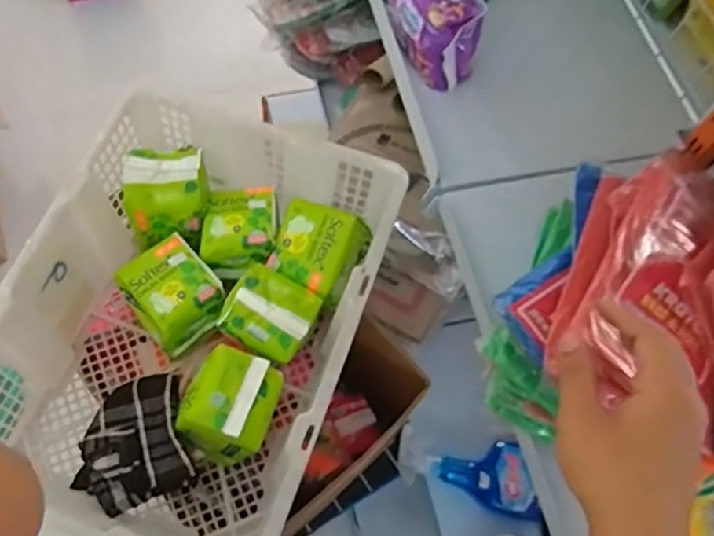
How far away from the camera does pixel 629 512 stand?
0.323 metres

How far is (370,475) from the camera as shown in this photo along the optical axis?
97.9 centimetres

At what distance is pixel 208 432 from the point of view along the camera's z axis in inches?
22.93

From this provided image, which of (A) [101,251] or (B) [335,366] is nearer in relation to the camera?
(B) [335,366]

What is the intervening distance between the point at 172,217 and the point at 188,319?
125 millimetres

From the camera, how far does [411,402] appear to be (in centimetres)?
75.1

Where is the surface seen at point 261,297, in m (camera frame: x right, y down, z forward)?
(-0.107, 0.033, 0.659)

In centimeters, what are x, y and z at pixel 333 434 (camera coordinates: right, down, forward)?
(-3.5, 23.3, 83.7)

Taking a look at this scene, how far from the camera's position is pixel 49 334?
649 mm

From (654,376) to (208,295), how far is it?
0.471 meters

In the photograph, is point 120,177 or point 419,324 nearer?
point 120,177

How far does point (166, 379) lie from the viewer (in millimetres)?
662

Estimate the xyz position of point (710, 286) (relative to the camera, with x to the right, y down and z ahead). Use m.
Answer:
(0.254, 0.016, 0.487)

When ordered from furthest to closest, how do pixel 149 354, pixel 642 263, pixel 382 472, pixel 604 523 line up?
pixel 382 472, pixel 149 354, pixel 642 263, pixel 604 523

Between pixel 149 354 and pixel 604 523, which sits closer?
pixel 604 523

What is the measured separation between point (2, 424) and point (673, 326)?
64.7 centimetres

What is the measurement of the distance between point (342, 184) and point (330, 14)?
48.3cm

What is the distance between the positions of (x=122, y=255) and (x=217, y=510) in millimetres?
361

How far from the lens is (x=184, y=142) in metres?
0.753

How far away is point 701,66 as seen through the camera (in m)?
0.730

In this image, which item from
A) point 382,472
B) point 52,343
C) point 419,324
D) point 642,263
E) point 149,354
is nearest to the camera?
point 642,263

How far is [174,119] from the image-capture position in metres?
0.728

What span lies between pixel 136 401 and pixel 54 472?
0.420ft
